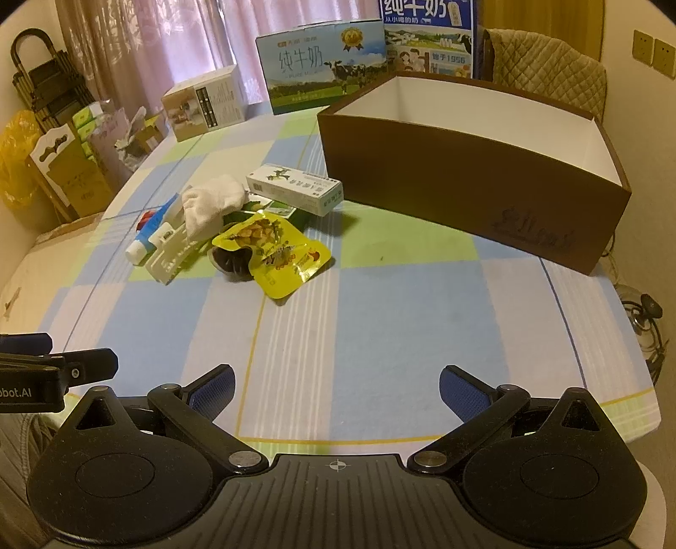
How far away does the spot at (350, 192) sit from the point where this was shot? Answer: approx. 38.7 cm
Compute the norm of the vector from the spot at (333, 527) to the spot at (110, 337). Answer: approx. 38.3 cm
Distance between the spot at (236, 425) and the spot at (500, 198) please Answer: approx. 32.2 cm
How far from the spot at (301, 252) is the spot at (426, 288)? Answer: approx. 13.2 cm
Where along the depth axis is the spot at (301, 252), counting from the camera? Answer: approx. 32.8 cm
